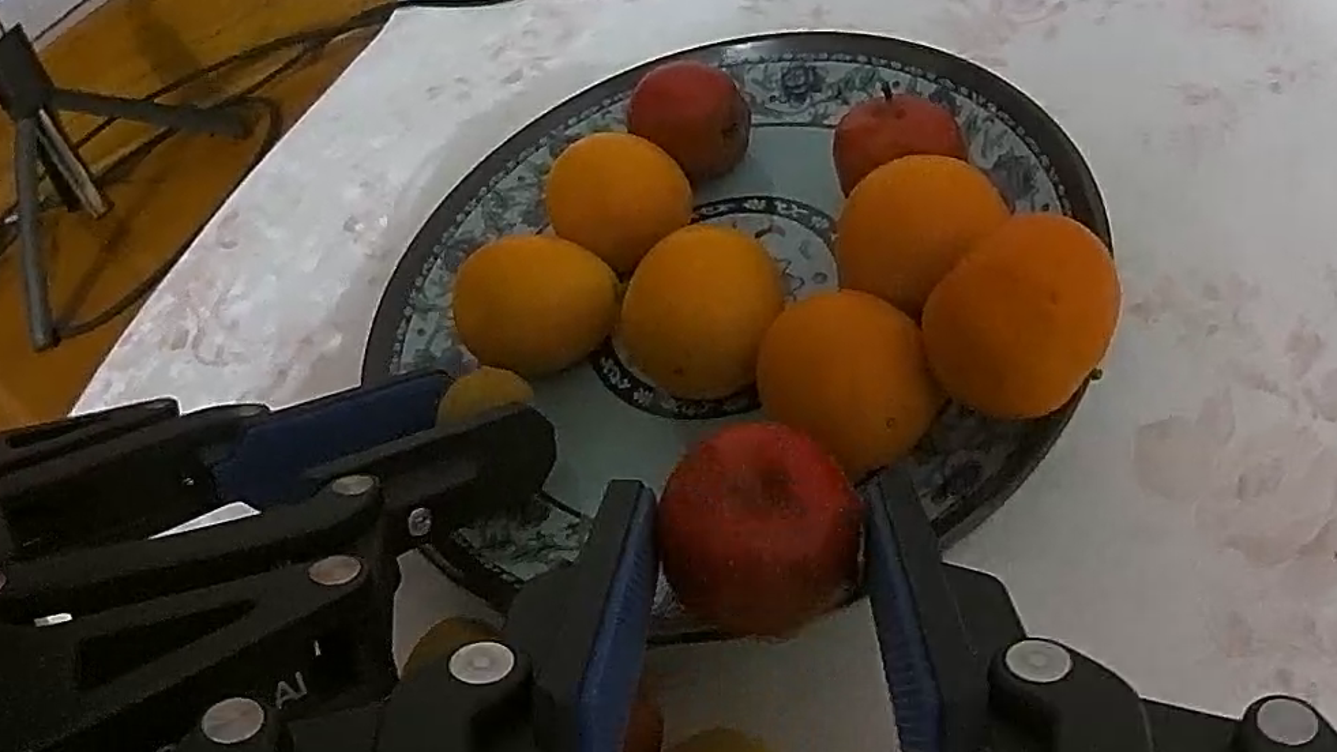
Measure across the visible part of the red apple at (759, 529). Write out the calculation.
Physical size ≈ 3.0 cm
Edge pixels: (754, 636), (765, 423)
Size in the image = sqrt((765 - 754)^2 + (636 - 423)^2) = 213 px
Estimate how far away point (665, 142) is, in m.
0.21
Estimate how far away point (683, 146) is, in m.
0.21
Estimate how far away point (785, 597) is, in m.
0.11
